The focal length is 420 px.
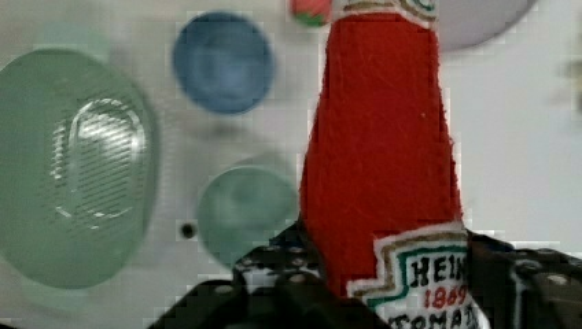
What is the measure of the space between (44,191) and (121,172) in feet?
0.276

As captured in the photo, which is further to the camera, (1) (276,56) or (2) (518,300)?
(1) (276,56)

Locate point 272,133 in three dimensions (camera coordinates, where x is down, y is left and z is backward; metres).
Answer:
(-0.031, 0.029, -0.498)

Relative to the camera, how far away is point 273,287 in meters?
0.112

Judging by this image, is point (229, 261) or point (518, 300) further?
point (229, 261)

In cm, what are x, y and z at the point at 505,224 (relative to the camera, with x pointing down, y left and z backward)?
(7.4, -24.1, -49.2)

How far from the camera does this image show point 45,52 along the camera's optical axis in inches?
18.98

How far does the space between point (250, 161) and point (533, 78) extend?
1.169 feet

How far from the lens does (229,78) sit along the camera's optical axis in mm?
491

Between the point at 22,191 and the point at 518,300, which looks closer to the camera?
the point at 518,300

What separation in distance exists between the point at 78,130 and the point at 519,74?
52.5 centimetres

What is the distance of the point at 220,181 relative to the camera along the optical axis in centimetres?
48.6

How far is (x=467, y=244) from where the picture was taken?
14.1 cm

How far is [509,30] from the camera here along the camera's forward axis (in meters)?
0.515

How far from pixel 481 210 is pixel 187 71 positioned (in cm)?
37.5

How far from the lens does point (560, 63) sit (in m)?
0.517

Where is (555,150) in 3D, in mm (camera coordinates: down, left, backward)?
(-12, -308, -508)

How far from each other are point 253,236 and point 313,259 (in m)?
0.367

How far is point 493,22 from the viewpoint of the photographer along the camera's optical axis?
509 millimetres

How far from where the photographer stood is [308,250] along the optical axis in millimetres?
130

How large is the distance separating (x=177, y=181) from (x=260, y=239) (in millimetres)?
115
